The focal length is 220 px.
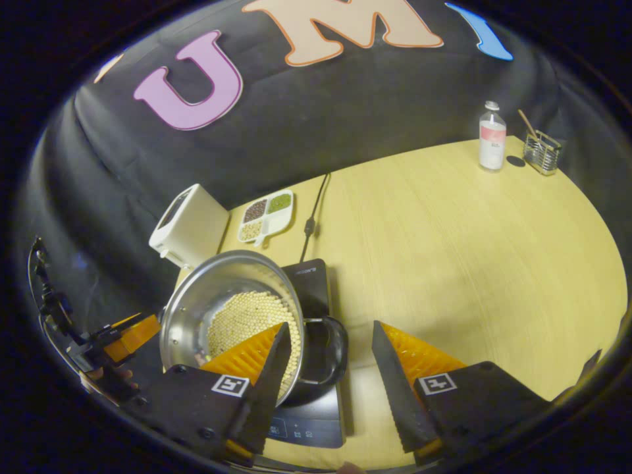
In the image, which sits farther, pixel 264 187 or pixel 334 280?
pixel 264 187

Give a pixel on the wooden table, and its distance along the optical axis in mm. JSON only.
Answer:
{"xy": [470, 249], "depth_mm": 237}

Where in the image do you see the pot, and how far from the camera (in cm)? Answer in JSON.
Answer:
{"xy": [203, 299], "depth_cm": 31.8}

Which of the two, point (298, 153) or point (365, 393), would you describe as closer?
point (365, 393)

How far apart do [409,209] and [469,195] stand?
12.1 centimetres

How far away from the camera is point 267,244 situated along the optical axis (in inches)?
16.14

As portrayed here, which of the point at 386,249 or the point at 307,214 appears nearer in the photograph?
the point at 386,249

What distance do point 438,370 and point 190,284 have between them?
0.362 meters

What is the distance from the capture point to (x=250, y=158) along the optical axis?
0.521 metres

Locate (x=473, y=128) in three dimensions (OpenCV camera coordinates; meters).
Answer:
(0.420, -0.348, 0.383)

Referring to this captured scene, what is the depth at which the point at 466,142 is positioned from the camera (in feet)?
1.333

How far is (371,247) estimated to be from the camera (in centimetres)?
31.1

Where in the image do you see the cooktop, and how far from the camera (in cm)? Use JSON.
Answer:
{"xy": [311, 277], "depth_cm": 26.2}

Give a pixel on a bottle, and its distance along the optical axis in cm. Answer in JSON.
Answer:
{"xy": [493, 135], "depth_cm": 24.0}

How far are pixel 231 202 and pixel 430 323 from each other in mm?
649

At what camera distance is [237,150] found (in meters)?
0.495

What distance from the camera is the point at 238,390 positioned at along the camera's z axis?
59 mm

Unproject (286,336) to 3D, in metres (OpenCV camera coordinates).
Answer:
(-0.021, 0.076, 0.127)

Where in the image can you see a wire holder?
(540, 151)

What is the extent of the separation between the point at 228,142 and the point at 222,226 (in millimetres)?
254

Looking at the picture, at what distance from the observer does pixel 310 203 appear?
0.451m

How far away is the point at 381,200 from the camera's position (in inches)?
14.66
